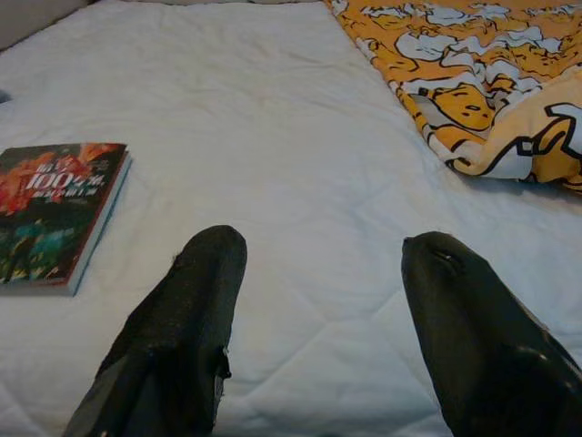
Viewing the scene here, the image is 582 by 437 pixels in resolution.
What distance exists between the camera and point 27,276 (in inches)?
11.94

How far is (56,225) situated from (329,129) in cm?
35.9

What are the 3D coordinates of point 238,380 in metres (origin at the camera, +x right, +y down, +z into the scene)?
(-0.044, 0.128, 0.289)

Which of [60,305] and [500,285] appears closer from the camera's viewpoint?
[500,285]

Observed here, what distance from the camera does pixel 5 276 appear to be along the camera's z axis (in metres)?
0.304

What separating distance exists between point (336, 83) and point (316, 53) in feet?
0.519

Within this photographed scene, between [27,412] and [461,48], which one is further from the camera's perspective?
[461,48]

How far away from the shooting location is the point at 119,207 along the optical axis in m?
0.387

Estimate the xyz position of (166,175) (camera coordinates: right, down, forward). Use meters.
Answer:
(-0.150, -0.051, 0.431)

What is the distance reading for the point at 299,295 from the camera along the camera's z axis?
321mm

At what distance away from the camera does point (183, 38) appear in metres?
0.821

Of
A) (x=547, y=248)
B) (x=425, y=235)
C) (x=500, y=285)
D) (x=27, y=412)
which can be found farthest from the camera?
(x=547, y=248)

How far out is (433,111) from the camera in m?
0.548

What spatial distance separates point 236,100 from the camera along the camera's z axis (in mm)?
593

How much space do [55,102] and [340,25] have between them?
0.691 metres

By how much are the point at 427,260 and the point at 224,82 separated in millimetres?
631

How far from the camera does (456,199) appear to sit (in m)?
0.415

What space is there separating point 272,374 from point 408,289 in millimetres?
226

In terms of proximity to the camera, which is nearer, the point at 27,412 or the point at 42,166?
the point at 27,412

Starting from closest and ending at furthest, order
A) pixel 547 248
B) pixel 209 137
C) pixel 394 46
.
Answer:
pixel 547 248 < pixel 209 137 < pixel 394 46

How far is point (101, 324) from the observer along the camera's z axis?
0.972 feet

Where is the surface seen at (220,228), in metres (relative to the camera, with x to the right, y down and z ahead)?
(-0.020, 0.003, 0.098)

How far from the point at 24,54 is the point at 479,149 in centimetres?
83.4
